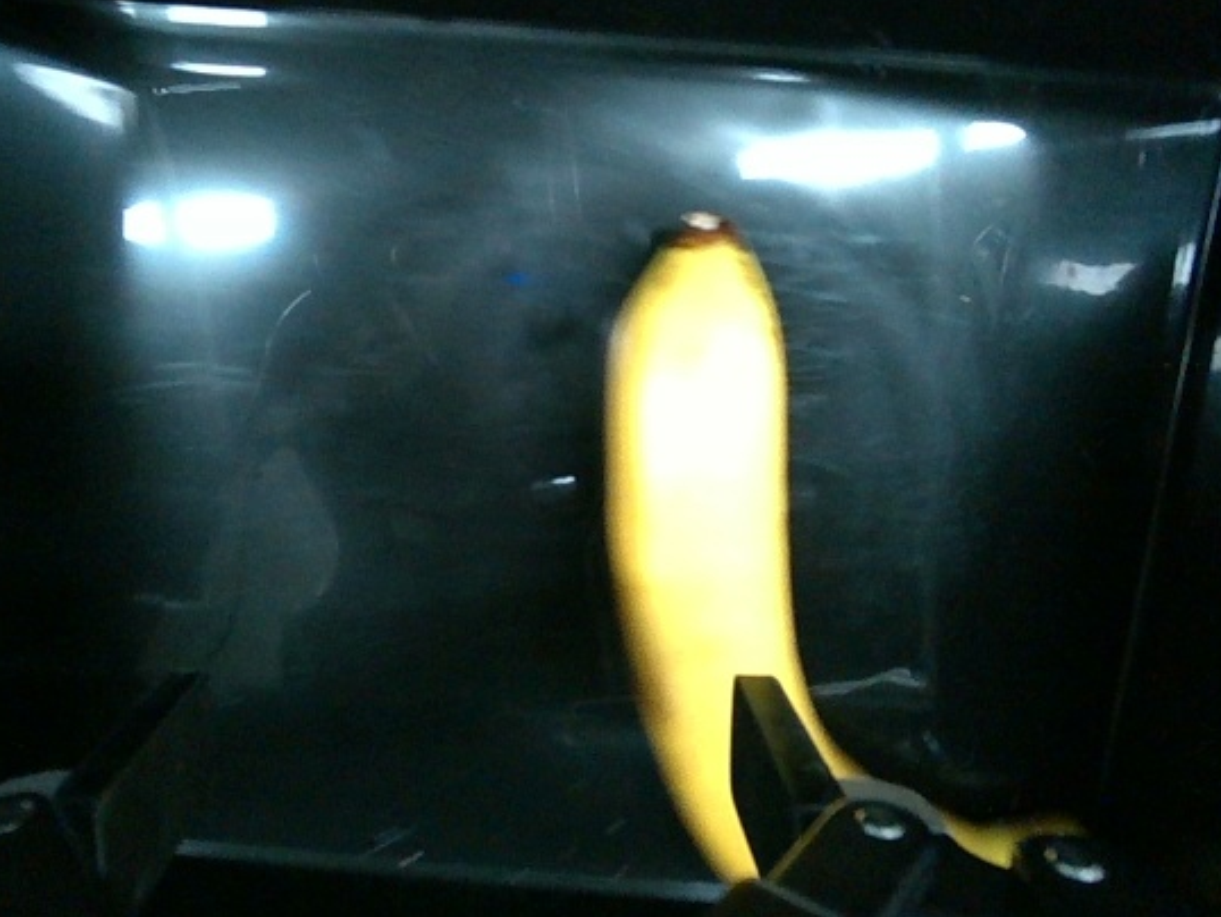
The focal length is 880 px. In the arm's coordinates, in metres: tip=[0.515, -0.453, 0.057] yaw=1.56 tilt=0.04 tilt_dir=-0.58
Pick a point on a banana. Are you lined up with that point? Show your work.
Banana: pixel (697, 357)
Where the gripper would land: (492, 605)
Gap right in the image ~ 0.045 m
Gap up in the image ~ 0.065 m
Image right, in the arm's axes = (cos(yaw), sin(yaw)) = (cos(1.56), sin(1.56)) = (0.011, 1.000)
Image up, in the arm's axes = (-sin(yaw), cos(yaw)) = (-1.000, 0.011)
Move = gap right * image right + gap up * image up = 0.045 * (0.011, 1.000) + 0.065 * (-1.000, 0.011) = (-0.065, 0.046) m
Goal = tip + move = (0.515, -0.453) + (-0.065, 0.046) = (0.450, -0.407) m
Length of the move = sqrt((-0.065)**2 + 0.046**2) = 0.080 m
Lined up (within 0.02 m)? 0.080 >= 0.02, so no
